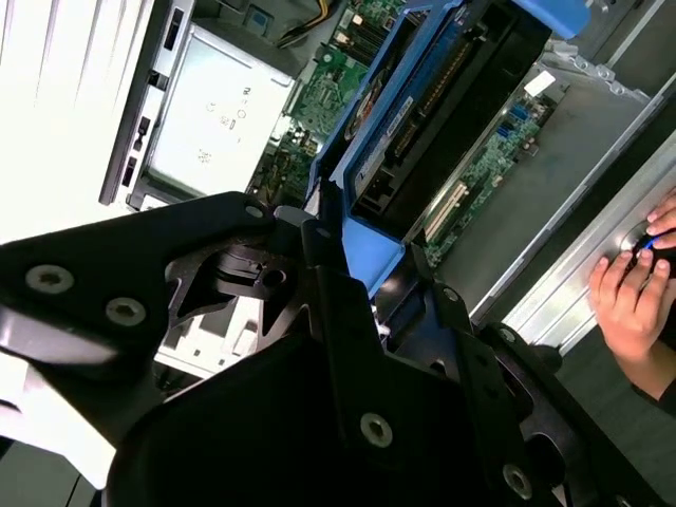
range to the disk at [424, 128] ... 0.132 m
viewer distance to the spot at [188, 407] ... 0.062 m
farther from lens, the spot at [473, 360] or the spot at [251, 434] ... the spot at [473, 360]
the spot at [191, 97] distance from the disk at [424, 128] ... 0.232 m
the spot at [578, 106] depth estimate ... 0.409 m
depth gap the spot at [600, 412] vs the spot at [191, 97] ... 1.639 m
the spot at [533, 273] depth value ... 0.361 m
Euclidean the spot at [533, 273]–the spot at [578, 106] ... 0.183 m
